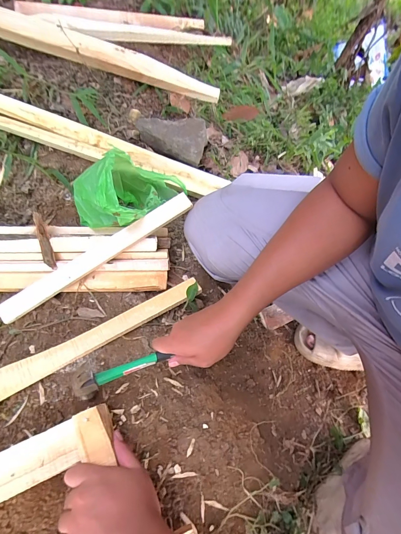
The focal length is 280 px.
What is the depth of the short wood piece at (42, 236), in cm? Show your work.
Opposite edges: (36, 211), (52, 269)
Physical span ~ 11.5 cm
Span in pixels = sqrt((52 - 36)**2 + (269 - 211)**2) = 60 px
Distance = focal length * physical span / span in pixels = 280 * 11.5 / 60 = 53.7 cm
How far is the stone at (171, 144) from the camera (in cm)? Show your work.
Opposite edges: (141, 139), (207, 139)
Physical span ~ 17.2 cm
Span in pixels = 207 - 141 = 66 px
Distance = focal length * physical span / span in pixels = 280 * 17.2 / 66 = 73.0 cm
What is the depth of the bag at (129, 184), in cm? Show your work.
Opposite edges: (83, 226), (174, 176)
Physical span ~ 21.4 cm
Span in pixels = sqrt((174 - 83)**2 + (226 - 176)**2) = 104 px
Distance = focal length * physical span / span in pixels = 280 * 21.4 / 104 = 57.6 cm
